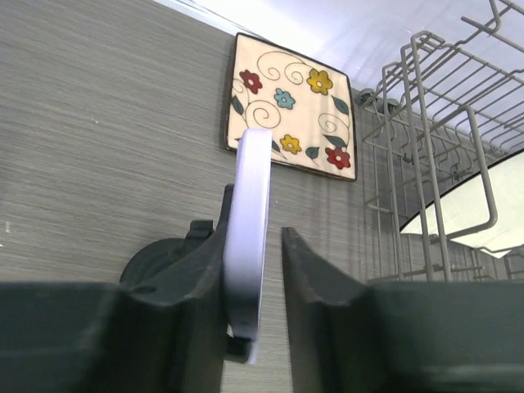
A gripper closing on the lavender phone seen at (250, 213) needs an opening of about 13 mm.
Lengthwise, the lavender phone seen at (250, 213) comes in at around 79 mm.
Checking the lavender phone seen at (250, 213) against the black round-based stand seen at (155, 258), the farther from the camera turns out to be the black round-based stand.
